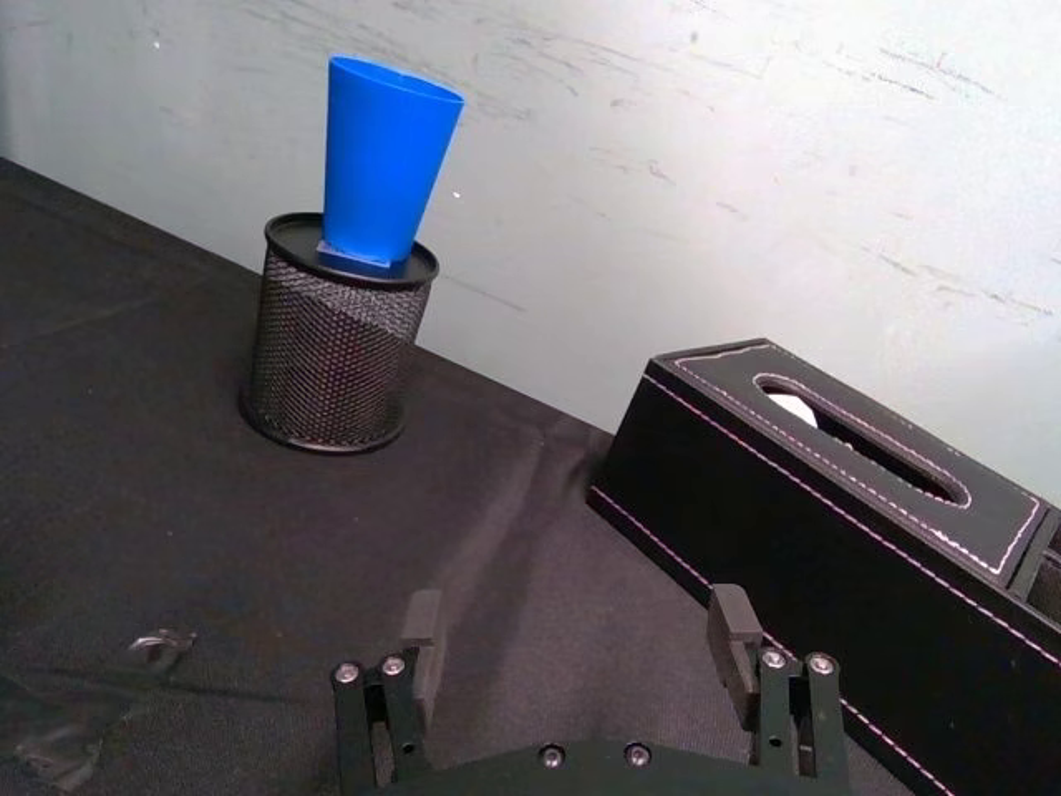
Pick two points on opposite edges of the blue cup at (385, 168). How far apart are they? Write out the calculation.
Physical size: about 5.0 cm
Edge pixels: (328, 150), (433, 184)
Size in pixels = sqrt((433 - 328)^2 + (184 - 150)^2) = 110 px
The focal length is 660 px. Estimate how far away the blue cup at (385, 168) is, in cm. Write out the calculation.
Distance = focal length * physical size / size in pixels = 660 * 5.0 / 110 = 30.0 cm
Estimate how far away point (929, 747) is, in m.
0.255
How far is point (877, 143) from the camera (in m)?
0.539
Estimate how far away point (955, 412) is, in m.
0.594
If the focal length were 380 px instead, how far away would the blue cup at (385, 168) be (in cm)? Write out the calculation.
Distance = focal length * physical size / size in pixels = 380 * 5.0 / 110 = 17.3 cm
